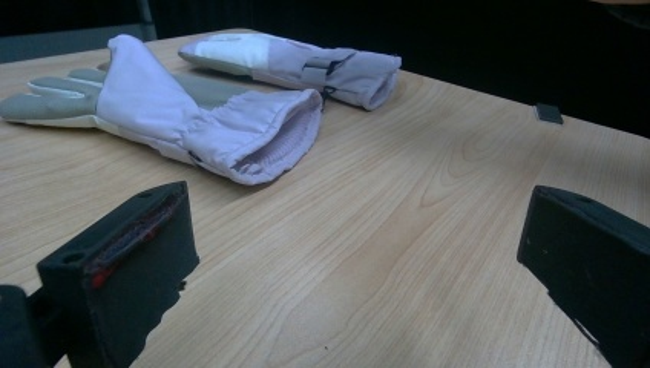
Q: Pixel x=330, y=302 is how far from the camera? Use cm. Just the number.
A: 14.8
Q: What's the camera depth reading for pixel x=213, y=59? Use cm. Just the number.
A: 35.7
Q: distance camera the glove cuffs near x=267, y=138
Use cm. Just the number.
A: 20.6
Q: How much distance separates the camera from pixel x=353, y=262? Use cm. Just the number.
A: 16.8
